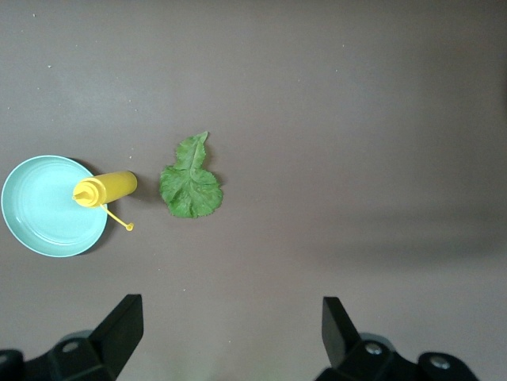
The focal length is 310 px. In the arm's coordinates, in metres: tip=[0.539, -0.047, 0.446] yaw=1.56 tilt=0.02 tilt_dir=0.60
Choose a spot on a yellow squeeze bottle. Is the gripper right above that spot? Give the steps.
Yellow squeeze bottle: at (96, 190)
Going straight down, the gripper lands at: (245, 192)
Error right in the image ~ -0.218 m
Error up in the image ~ 0.026 m
Image right, in the arm's axes = (cos(yaw), sin(yaw)) = (cos(1.56), sin(1.56)) = (0.011, 1.000)
Image up, in the arm's axes = (-sin(yaw), cos(yaw)) = (-1.000, 0.011)
Move = error right * image right + error up * image up = -0.218 * (0.011, 1.000) + 0.026 * (-1.000, 0.011) = (-0.028, -0.218) m
Target = tip + move = (0.539, -0.047) + (-0.028, -0.218) = (0.511, -0.265) m
Length of the move = sqrt((-0.028)**2 + (-0.218)**2) = 0.220 m
Lined up (within 0.02 m)? 0.220 >= 0.02, so no
